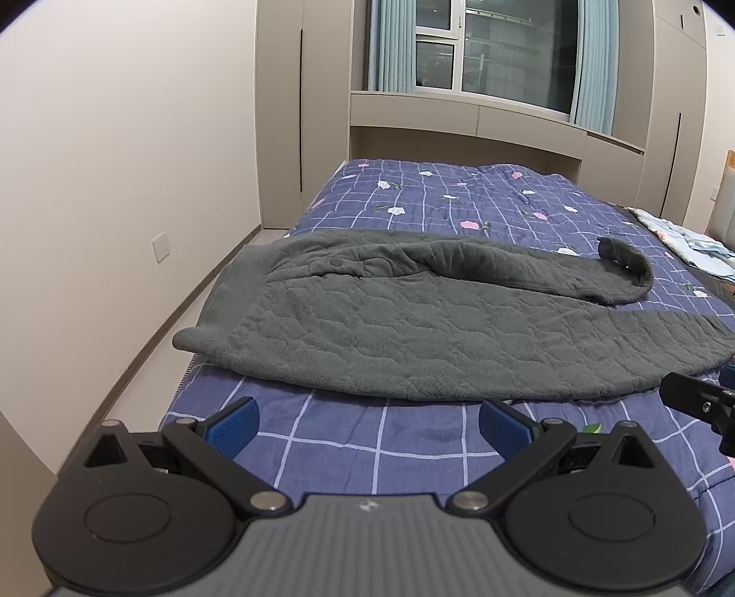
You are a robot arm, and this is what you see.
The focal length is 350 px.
- What's the distance from my viewpoint to point (558, 382) (m)? Format: JSON
- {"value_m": 0.296}
- Point to a can. Format: JSON
- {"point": null}
- Is point (590, 170) less than 0.79 m from the camera? Format: JSON
- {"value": false}
- Locate a purple checked quilt and estimate the distance from the camera (m). Format: JSON
- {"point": [366, 451], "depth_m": 0.239}
